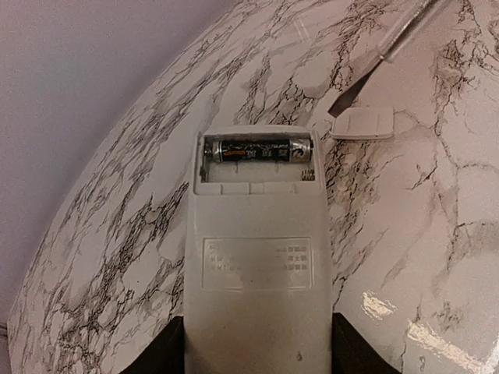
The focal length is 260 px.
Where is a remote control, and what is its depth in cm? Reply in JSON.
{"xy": [257, 257], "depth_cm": 8.9}
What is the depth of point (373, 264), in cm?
13.8
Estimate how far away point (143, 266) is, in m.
0.228
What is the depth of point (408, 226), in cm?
13.8
